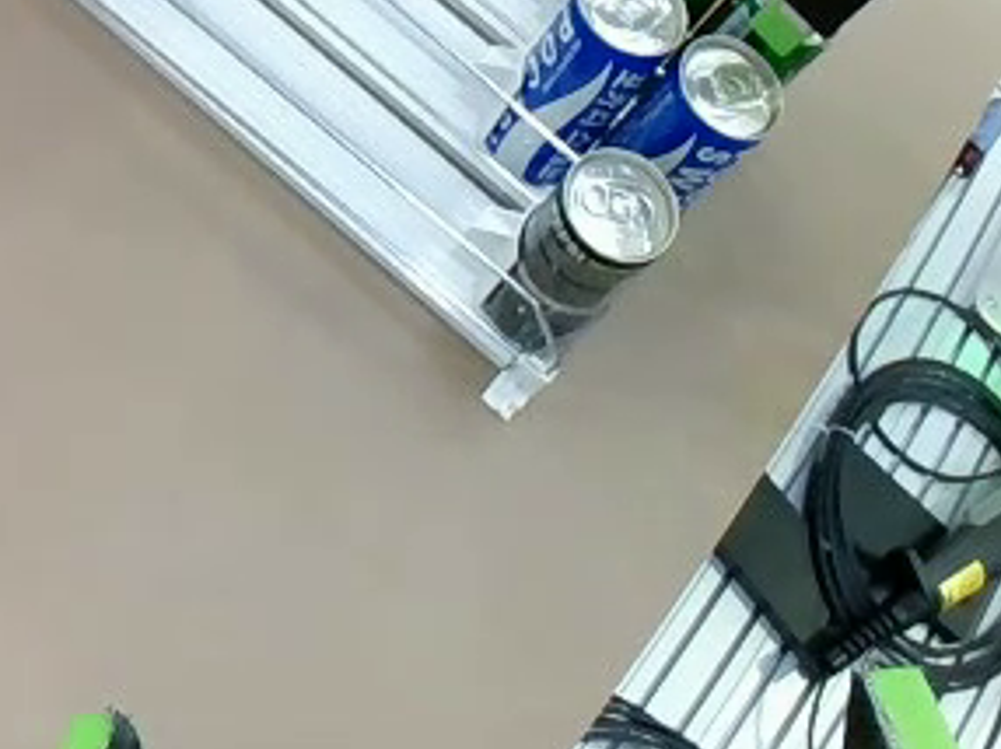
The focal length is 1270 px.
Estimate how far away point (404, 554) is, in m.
0.57
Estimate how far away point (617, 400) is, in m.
0.63
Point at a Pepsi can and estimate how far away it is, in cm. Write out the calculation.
Pixel: (621, 22)
Edges: (539, 35), (627, 105)
Span in pixels = √((627 − 539)² + (105 − 35)²) = 112 px
True span ≈ 5.1 cm
Depth = focal length × true span ÷ span in pixels = 1270 × 5.1 ÷ 112 = 57.8 cm
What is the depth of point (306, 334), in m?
0.59
